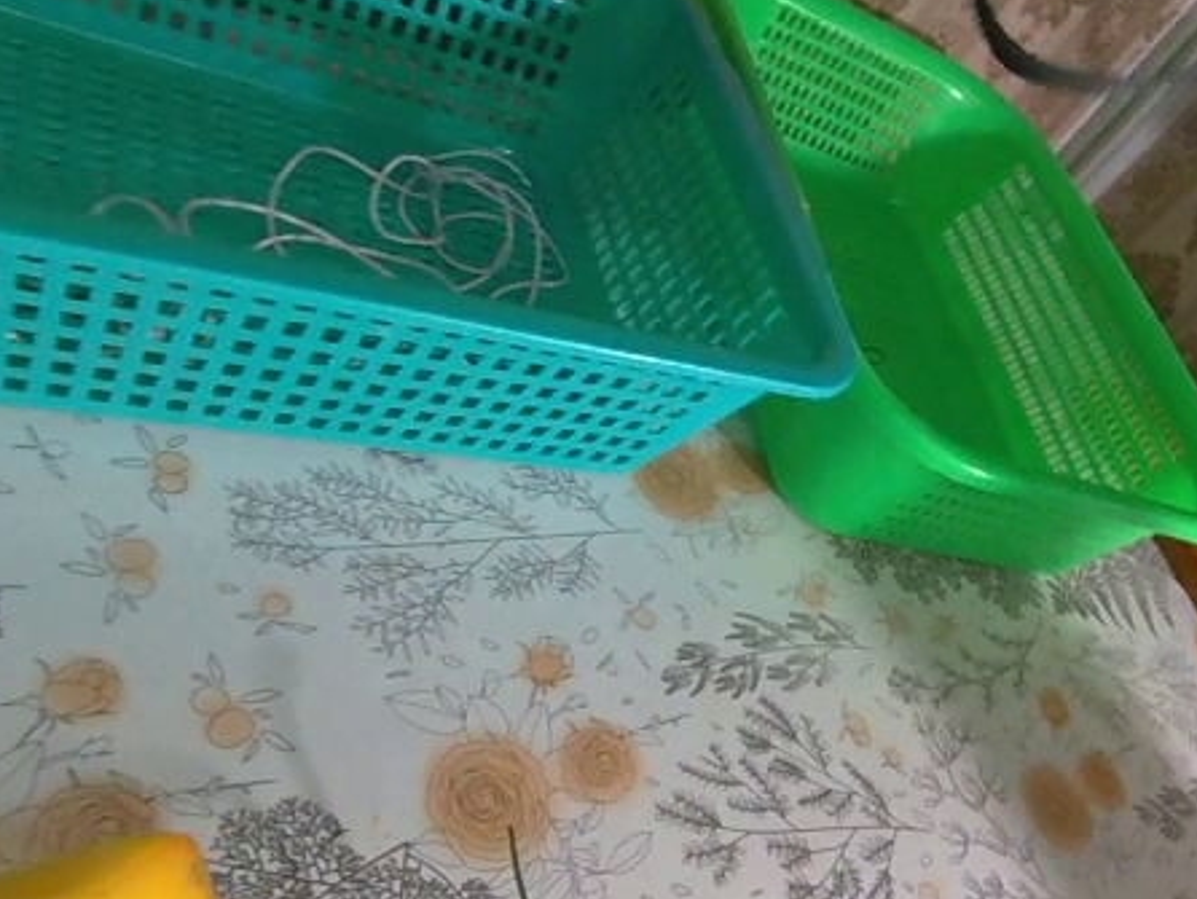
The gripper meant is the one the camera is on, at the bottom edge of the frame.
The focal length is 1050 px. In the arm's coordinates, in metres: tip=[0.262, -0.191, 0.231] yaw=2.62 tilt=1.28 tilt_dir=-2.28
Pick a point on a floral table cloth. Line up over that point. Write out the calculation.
Floral table cloth: at (892, 830)
Going straight down, the gripper lands: below the picture
Gap right in the picture ≈ 0.200 m
Gap up in the picture ≈ 0.146 m
Picture right, in the arm's axes = (cos(yaw), sin(yaw)) = (cos(2.62), sin(2.62)) = (-0.867, 0.498)
Picture up, in the arm's axes = (-sin(yaw), cos(yaw)) = (-0.498, -0.867)
Move = gap right · picture right + gap up · picture up = 0.200 · (-0.867, 0.498) + 0.146 · (-0.498, -0.867) = (-0.246, -0.027) m
Goal = tip + move = (0.262, -0.191) + (-0.246, -0.027) = (0.016, -0.218) m
Length of the move = √((-0.246)² + (-0.027)²) = 0.247 m
Lined up to begin with (within 0.02 m)? 0.247 ≥ 0.02, so no
